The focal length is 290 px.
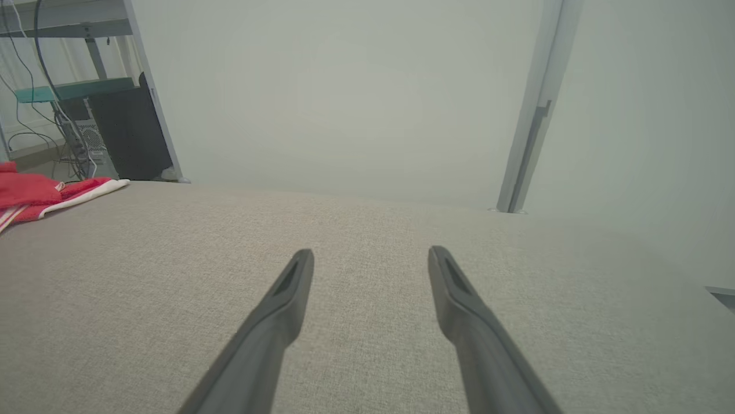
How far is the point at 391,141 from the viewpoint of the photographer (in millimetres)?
740

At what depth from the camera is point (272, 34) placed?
690 mm

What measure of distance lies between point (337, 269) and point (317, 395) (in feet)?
0.425

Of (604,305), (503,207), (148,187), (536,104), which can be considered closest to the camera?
(604,305)

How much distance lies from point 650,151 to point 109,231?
101.5 cm

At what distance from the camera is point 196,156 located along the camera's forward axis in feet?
2.912

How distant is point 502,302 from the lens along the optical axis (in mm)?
261

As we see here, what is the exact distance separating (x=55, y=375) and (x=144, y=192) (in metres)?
0.378

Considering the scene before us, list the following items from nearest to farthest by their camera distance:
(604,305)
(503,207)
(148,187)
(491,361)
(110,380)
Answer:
(491,361), (110,380), (604,305), (148,187), (503,207)

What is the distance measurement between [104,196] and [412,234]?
1.710ft

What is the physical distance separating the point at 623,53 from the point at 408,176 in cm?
49.8

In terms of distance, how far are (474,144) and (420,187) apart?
0.552ft

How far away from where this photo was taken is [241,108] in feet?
2.581

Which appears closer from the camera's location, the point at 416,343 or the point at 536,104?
the point at 416,343

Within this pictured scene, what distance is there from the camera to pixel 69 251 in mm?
320

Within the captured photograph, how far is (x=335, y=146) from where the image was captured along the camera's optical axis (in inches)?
30.52

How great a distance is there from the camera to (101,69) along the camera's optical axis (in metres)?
1.507

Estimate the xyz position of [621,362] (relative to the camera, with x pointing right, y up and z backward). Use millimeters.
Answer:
(200, -122, -210)

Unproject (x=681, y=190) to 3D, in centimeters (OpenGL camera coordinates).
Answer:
(73.6, 4.0, -64.7)

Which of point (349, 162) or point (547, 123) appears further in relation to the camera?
point (349, 162)

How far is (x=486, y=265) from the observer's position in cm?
31.2

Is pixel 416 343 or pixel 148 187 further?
pixel 148 187

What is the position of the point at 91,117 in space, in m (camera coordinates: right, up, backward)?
(-1.218, 0.396, -1.244)
